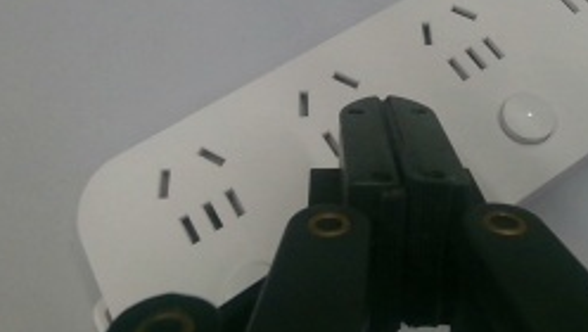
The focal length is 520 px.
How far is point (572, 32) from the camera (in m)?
0.150
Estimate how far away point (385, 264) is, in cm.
7.7
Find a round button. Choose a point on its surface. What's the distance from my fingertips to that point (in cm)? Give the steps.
Where the fingertips would meet: pixel (367, 136), depth ~ 11.2 cm
Round button: pixel (527, 117), depth ~ 13.7 cm
Ahead = object depth - fingertip depth = 13.7 - 11.2 = 2.5 cm
Right of the fingertips ~ 4.5 cm
Down from the fingertips ~ -0.4 cm
Distance = sqrt(ahead**2 + right**2 + down**2) = sqrt(2.5**2 + 4.5**2 + (-0.4)**2) = 5.2 cm
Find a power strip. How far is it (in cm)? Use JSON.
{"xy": [563, 34], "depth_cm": 14.9}
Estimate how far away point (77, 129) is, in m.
0.175
